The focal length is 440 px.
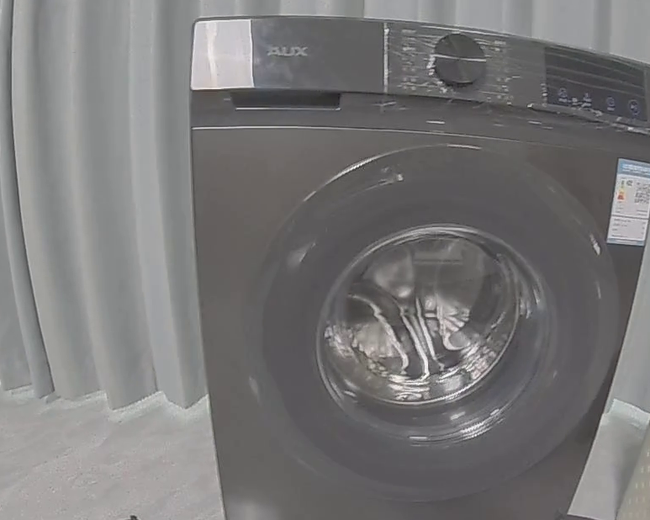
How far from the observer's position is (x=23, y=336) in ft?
3.516

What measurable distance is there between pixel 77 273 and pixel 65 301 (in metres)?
0.088

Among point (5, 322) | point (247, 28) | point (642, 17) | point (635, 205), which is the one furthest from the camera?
point (5, 322)

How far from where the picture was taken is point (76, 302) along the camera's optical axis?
1.122 metres

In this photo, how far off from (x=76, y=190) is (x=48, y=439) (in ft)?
2.138

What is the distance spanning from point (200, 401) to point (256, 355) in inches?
29.91

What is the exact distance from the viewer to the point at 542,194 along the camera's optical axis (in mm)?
459

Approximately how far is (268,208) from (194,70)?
6.94 inches

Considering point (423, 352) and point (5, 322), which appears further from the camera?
point (5, 322)

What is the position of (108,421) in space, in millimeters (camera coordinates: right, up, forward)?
(-604, -437, 1091)

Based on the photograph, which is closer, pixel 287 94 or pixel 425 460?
pixel 287 94

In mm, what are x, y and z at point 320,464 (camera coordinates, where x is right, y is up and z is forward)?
(-6, -273, 548)

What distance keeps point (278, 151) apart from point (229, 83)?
9.1 cm

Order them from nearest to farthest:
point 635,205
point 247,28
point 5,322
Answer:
point 247,28, point 635,205, point 5,322

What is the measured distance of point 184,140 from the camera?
1.018m

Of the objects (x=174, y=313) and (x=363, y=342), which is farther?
(x=174, y=313)

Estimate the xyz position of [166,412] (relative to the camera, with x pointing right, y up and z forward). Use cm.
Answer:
(-45.0, -42.5, 114.9)

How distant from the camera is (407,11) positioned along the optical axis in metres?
0.908

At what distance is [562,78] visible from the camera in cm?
46.2

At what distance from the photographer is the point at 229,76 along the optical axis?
0.459 meters

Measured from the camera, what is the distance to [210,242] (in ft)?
1.688

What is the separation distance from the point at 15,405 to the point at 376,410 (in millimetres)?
1163

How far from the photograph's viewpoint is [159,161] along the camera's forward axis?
3.248 feet
